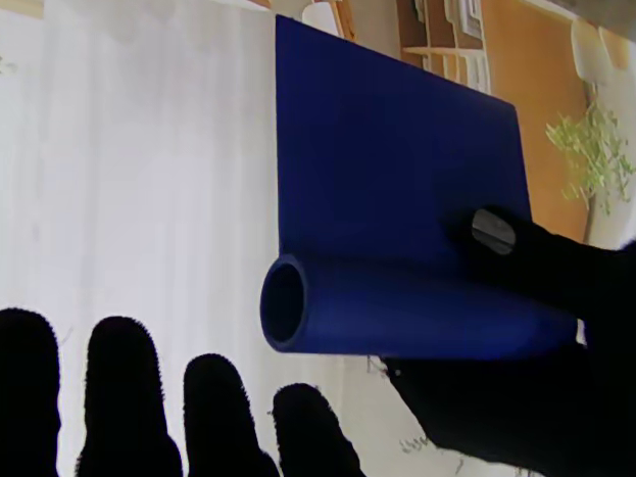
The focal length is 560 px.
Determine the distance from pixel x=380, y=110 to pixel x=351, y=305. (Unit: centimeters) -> 7 cm.
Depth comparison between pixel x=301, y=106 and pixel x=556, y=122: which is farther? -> Pixel x=556, y=122.
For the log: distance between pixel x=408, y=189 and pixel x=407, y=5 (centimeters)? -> 39 cm.
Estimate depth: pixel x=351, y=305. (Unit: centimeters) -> 14 cm.
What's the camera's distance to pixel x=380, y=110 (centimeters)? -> 19 cm.
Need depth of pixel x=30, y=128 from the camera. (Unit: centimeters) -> 32 cm.
